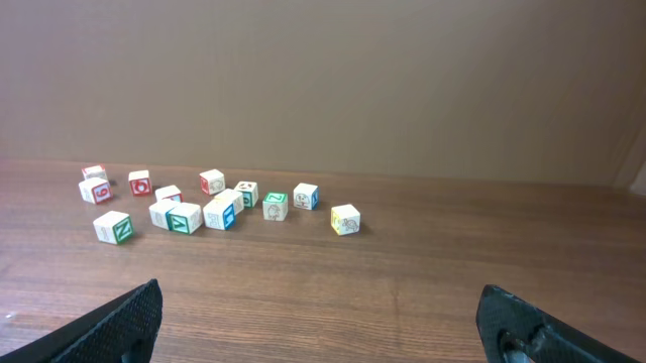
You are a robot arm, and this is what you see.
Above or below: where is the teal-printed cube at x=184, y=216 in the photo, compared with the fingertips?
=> above
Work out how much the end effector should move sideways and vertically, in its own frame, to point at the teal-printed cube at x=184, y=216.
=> 7.2in to the left and 6.0in down
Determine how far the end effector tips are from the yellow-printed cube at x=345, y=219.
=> 13.7in
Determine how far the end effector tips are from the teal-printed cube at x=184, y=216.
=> 15.1in
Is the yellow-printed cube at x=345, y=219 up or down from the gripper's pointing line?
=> down
